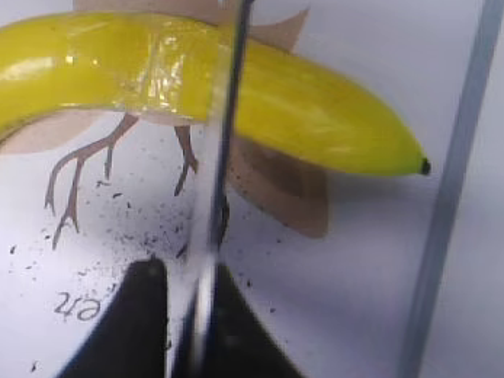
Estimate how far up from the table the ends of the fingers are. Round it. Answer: 15 centimetres
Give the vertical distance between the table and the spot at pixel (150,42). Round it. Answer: 3 centimetres
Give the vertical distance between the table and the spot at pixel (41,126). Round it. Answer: 0 centimetres
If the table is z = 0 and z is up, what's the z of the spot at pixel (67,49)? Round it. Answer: 3 centimetres
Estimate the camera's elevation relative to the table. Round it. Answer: 27 centimetres
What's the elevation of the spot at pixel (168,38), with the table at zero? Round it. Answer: 3 centimetres
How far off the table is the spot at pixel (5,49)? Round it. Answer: 3 centimetres
